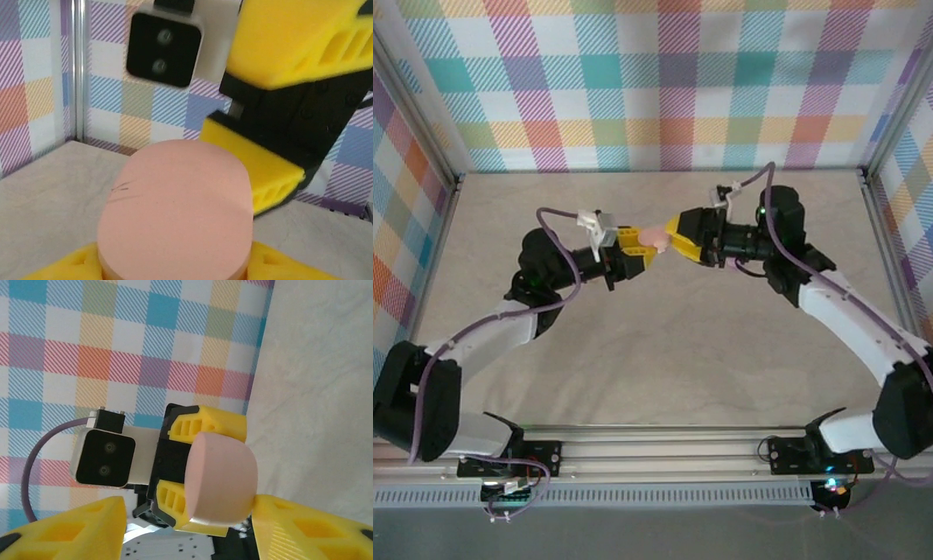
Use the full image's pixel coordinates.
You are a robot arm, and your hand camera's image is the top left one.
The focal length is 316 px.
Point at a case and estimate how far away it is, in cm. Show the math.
Location: (177, 226)
Opposite edges: (97, 237), (252, 237)
Size in pixels = 252 − 97 = 155 px
True size ≈ 3.6 cm
Distance from the camera = focal length × true size ÷ size in pixels = 316 × 3.6 ÷ 155 = 7.3 cm
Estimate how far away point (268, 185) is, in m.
0.137
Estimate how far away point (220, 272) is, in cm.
6.6
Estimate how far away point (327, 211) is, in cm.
64.4
